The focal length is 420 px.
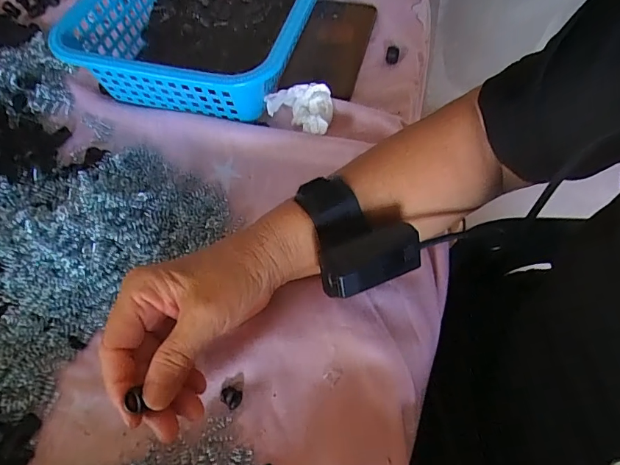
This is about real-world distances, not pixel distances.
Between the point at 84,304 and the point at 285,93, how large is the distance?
0.847ft

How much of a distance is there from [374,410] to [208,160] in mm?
257

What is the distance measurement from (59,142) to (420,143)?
13.53 inches

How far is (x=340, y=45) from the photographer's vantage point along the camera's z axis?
1.584 feet

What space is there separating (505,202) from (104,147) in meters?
0.38

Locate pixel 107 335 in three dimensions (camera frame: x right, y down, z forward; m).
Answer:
(-0.114, 0.058, 0.234)

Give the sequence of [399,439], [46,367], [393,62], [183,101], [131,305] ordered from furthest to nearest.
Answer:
[393,62] → [183,101] → [46,367] → [399,439] → [131,305]

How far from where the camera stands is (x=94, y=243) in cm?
31.9

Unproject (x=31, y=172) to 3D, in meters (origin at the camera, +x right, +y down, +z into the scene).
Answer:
(-0.252, -0.054, 0.372)

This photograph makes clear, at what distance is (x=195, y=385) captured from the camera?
0.26 metres

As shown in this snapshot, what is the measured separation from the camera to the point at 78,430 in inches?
11.10

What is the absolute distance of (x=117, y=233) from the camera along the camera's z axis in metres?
0.33

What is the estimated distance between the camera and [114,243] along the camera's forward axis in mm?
324

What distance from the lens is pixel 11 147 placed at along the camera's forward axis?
38.7 centimetres

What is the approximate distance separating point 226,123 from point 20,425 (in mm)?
290

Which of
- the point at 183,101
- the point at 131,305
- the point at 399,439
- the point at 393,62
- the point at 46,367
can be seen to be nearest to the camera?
the point at 131,305

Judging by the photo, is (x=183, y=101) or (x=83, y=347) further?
(x=183, y=101)

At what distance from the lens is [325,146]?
0.39 metres

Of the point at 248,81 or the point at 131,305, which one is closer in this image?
the point at 131,305

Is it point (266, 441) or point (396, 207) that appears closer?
point (266, 441)

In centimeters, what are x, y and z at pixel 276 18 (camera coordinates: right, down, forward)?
(-3.8, -24.3, 47.8)

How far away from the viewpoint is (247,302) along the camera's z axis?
25.6 cm

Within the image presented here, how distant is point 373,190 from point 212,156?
16.6cm
